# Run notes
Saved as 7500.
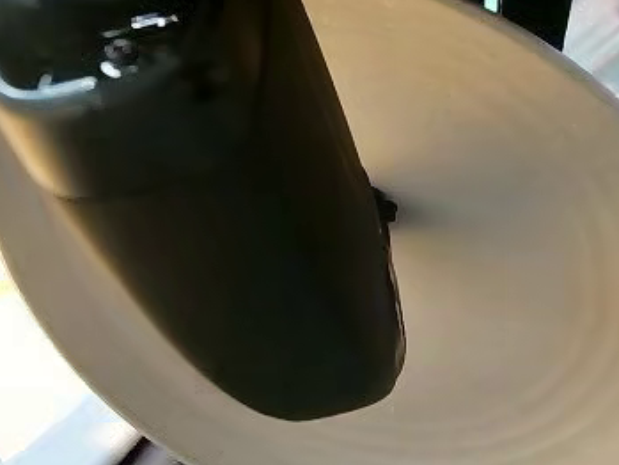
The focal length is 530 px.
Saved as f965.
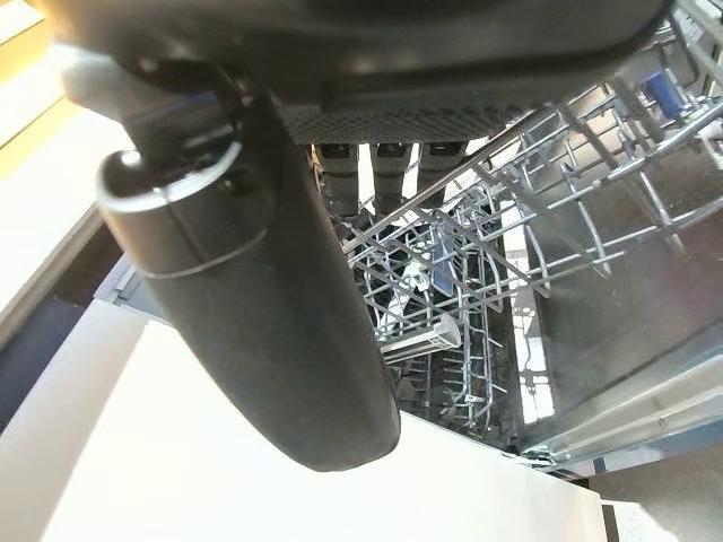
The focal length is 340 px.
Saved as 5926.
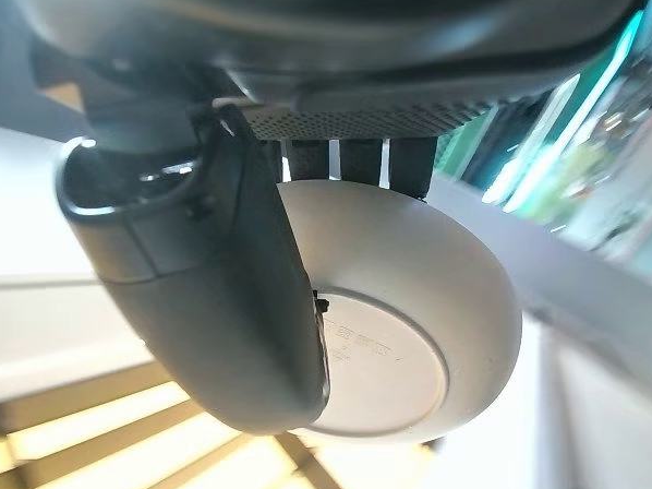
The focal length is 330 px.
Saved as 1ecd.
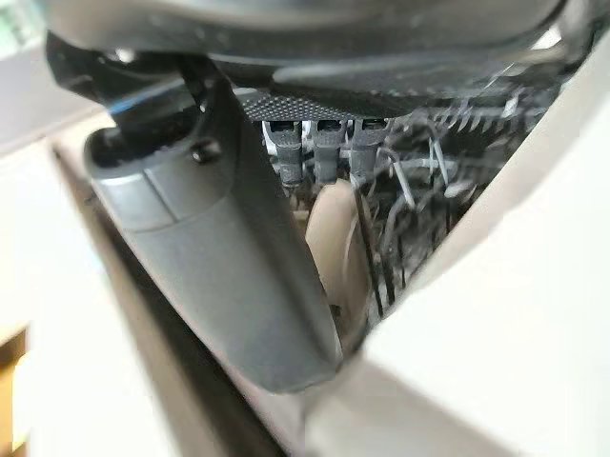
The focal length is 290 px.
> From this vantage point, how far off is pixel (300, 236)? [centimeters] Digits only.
7.6
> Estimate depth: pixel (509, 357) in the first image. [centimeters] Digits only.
15.2
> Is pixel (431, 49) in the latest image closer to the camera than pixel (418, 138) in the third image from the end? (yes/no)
Yes
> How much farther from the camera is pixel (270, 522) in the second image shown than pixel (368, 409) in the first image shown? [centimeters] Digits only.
7.4
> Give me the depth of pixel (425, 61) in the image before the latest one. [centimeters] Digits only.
4.8
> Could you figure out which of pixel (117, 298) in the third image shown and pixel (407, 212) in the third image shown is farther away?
pixel (407, 212) in the third image shown
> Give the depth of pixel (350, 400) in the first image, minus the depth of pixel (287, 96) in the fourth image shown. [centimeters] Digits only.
2.2
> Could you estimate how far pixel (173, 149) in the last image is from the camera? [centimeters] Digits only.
4.8
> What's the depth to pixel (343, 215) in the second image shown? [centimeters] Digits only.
17.5
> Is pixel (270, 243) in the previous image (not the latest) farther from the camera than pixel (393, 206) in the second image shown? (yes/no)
No
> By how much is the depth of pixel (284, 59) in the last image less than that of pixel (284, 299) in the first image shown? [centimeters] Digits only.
2.3
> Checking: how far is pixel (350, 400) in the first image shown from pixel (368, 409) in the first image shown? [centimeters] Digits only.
10.3
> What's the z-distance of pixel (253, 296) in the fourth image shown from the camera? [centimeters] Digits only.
6.5
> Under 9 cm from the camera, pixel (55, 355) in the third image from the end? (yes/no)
No
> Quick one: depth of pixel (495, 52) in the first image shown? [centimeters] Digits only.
8.4
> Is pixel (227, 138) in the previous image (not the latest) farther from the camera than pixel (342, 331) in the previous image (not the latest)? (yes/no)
No
